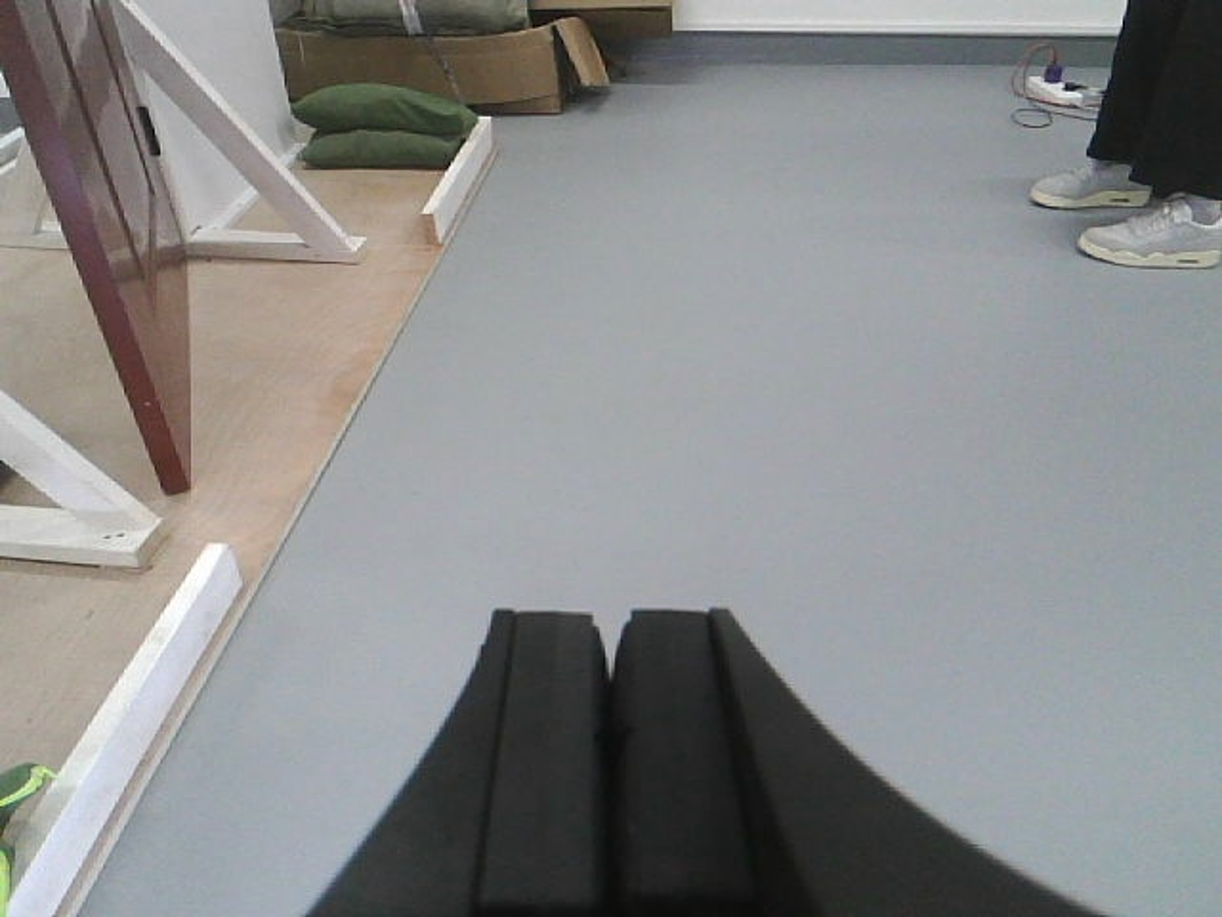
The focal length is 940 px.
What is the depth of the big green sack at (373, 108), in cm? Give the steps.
Physical span ≈ 47.2 cm
Edges: (293, 106), (472, 112)
Apparent span = √((472 − 293)² + (112 − 106)²) = 179 px
Distance from the camera = focal length × physical span ÷ apparent span = 940 × 47.2 ÷ 179 = 247.9 cm
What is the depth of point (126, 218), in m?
1.475
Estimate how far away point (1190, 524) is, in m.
1.416
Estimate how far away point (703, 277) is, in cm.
206.5
